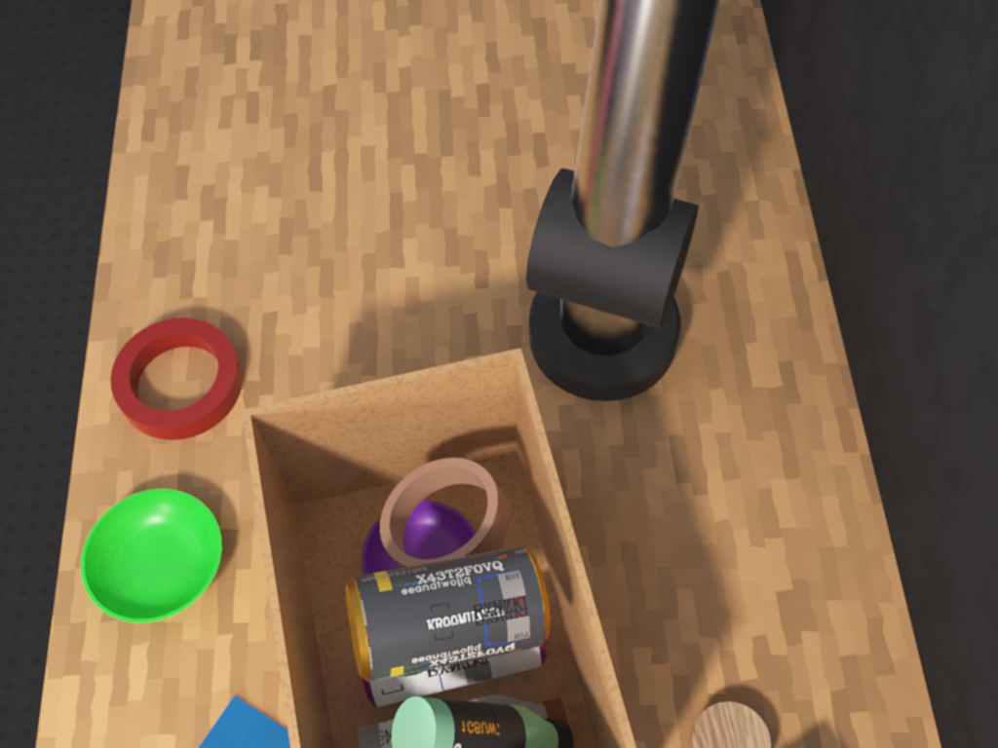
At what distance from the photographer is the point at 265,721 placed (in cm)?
84.8

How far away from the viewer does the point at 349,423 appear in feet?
2.717

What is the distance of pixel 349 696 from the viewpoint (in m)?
0.854

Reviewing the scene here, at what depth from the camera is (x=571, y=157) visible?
43.32 inches

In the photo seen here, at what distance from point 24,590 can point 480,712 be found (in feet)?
4.532

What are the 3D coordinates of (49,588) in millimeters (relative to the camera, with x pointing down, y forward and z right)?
(355, 1865, -742)

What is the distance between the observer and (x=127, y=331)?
40.08 inches

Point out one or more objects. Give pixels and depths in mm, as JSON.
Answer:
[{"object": "can", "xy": [446, 613], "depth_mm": 701}]

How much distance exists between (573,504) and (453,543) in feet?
0.341

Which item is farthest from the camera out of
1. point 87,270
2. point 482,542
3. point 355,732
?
point 87,270

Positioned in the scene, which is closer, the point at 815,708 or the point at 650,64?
the point at 650,64

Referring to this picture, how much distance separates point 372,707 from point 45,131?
6.125 ft

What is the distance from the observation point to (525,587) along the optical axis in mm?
715

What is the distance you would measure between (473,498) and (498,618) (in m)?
0.228

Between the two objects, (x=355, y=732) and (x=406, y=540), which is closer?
(x=355, y=732)

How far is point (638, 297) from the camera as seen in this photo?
2.757 feet

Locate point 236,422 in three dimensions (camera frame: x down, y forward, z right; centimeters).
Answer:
(4.1, 97.1, -22.6)

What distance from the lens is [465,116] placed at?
3.703 feet
